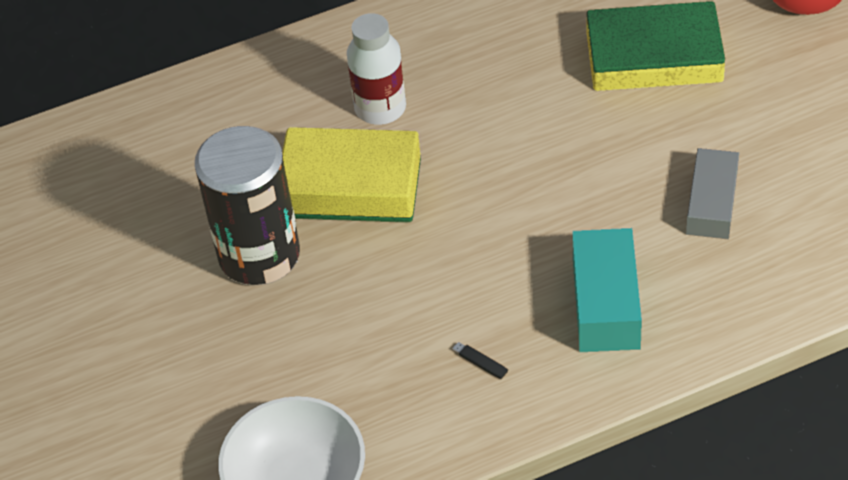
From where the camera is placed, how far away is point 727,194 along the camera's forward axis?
1463 millimetres

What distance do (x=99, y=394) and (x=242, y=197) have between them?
0.189m

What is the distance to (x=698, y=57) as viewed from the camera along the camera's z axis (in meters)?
1.550

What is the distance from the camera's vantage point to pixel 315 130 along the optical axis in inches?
59.84

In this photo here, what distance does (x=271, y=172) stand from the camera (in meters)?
1.381

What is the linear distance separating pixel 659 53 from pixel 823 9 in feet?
0.494

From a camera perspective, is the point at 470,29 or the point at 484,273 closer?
the point at 484,273

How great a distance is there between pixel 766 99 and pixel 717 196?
0.444ft

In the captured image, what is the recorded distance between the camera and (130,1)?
2888 mm

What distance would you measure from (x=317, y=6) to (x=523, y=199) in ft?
4.621

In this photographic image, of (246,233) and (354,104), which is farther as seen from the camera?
(354,104)

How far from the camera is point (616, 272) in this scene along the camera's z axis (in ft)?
4.610

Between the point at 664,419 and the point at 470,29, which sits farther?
the point at 470,29

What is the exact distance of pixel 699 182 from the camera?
1.472m

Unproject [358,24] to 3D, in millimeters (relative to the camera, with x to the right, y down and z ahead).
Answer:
(-53, -175, 1509)

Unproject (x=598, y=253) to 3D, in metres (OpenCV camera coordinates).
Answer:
(0.133, 0.010, 1.418)

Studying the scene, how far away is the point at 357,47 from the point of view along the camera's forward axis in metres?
1.512
